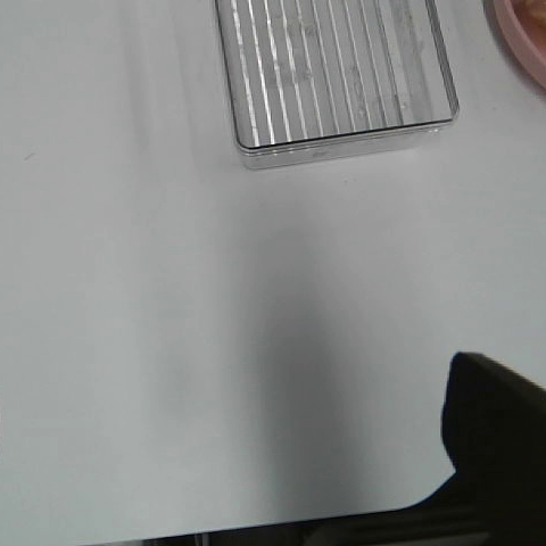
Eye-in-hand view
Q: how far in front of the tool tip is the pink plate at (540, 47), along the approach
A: 0.307 meters
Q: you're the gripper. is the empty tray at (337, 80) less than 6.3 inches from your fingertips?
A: no
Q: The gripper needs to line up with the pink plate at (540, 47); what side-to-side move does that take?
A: right by 0.224 meters
